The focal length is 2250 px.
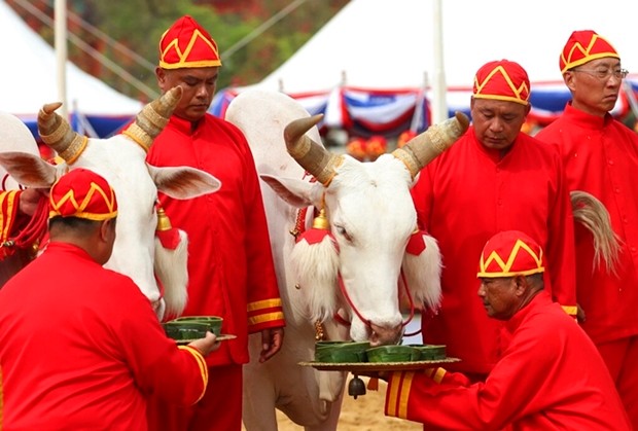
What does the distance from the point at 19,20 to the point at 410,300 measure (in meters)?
20.4

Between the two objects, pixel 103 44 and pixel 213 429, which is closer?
pixel 213 429

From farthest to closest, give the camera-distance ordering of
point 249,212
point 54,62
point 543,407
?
1. point 54,62
2. point 249,212
3. point 543,407

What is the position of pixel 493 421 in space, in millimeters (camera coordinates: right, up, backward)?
(673, -794, -8694)

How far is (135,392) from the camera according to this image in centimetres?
793

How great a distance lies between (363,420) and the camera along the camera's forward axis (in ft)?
52.6

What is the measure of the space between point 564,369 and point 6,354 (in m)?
2.22

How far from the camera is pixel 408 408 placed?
9.00m

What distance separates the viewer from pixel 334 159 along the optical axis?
986 cm

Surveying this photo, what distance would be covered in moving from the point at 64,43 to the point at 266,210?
43.3 feet

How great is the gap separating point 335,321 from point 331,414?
3.82 ft

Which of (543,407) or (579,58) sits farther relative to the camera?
(579,58)

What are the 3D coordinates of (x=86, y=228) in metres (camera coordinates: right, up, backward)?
(-0.81, -0.05, -7.89)

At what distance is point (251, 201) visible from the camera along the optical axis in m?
10.1

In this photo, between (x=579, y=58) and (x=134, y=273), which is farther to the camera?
(x=579, y=58)

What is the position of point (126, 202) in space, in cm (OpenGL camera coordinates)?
(-76, 5, -884)

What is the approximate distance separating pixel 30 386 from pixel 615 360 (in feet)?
13.2

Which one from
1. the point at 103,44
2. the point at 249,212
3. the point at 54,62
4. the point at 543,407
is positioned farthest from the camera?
the point at 103,44

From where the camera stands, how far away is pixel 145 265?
8717mm

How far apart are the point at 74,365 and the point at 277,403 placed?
356 cm

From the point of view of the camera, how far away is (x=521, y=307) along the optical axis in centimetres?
895

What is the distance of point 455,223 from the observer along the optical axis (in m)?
10.1

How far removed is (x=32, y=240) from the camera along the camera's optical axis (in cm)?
963
